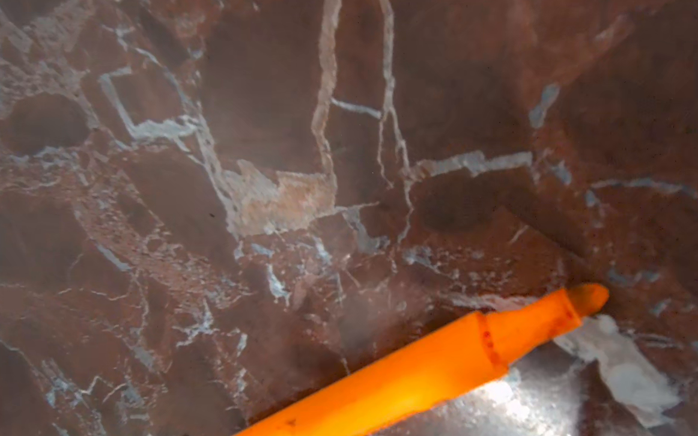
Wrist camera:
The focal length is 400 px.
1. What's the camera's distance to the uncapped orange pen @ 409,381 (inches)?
3.8 inches
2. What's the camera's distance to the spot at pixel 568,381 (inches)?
3.6 inches
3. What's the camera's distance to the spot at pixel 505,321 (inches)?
3.5 inches
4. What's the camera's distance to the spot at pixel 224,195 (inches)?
4.6 inches
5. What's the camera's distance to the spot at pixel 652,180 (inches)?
3.0 inches
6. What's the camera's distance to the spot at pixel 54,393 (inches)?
6.7 inches
